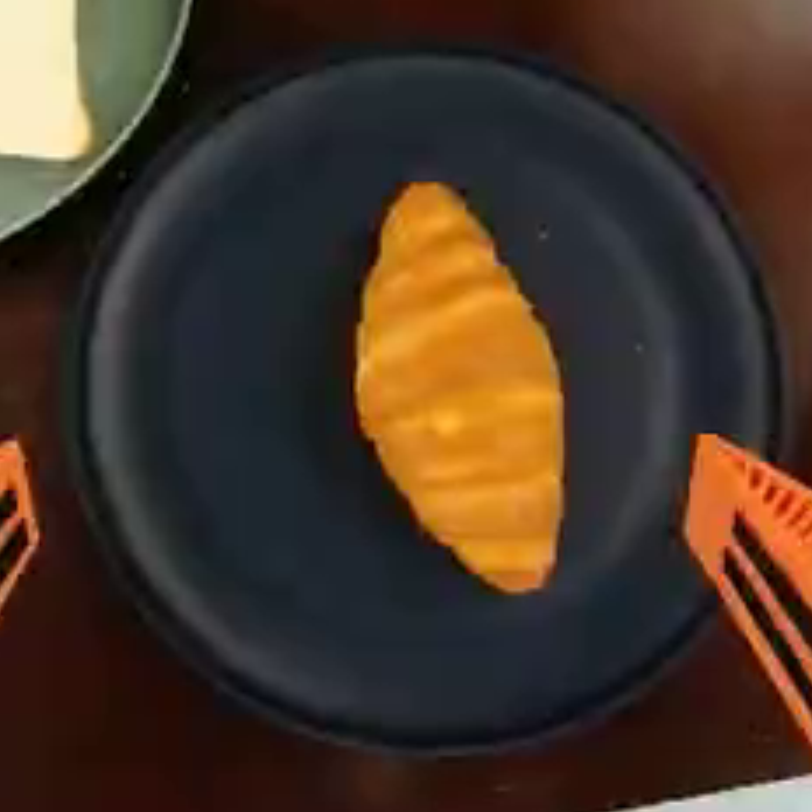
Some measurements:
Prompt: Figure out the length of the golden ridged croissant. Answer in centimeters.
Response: 12.3 centimetres

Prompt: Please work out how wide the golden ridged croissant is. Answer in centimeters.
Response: 6.6 centimetres

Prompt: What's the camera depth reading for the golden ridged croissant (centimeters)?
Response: 26.7 centimetres

